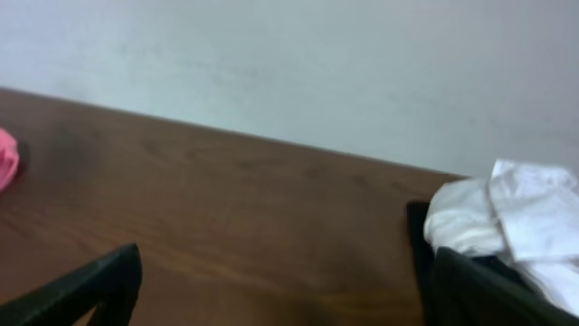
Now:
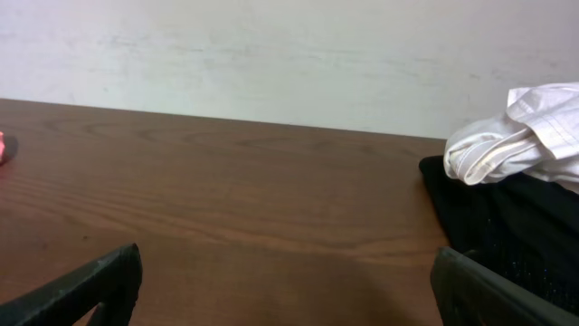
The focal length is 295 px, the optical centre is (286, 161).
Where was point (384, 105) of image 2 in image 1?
[382, 136]
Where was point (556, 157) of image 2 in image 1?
[516, 257]
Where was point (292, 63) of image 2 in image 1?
[297, 88]
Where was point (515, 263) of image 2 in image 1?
out of view
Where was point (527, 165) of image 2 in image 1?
[493, 253]
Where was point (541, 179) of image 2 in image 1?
[505, 264]
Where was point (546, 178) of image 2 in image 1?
[509, 264]
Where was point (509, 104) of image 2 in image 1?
[493, 175]
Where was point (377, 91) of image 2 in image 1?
[378, 122]
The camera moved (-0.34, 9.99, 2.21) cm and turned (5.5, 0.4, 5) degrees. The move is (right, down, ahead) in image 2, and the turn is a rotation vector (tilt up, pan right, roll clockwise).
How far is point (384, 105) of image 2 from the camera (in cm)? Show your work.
In image 1: (382, 136)
Lens distortion: small
Without the rotation = (382, 136) rotated by (-5.5, -0.4, -5) degrees = (378, 156)
Shift in y = 156 − 105 = 51 px
Pixels from centre = 156 − 161 = -5 px
Depth = (focal length × move down − pixels from centre × move ahead) ÷ shift = (295 × 9.99 − (-5) × 2.21) ÷ 51 = (2947.05 − (-11.05)) ÷ 51 = 2958.1 ÷ 51 = 58.0 cm
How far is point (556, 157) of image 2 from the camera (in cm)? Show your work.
In image 1: (516, 257)
Lens distortion: small
Without the rotation = (516, 257) rotated by (-5.5, -0.4, -5) degrees = (529, 267)
Shift in y = 267 − 157 = 110 px
Pixels from centre = 267 − 161 = 106 px
Depth = (focal length × move down − pixels from centre × move ahead) ÷ shift = (295 × 9.99 − 106 × 2.21) ÷ 110 = (2947.05 − 234.26) ÷ 110 = 2712.79 ÷ 110 = 24.7 cm
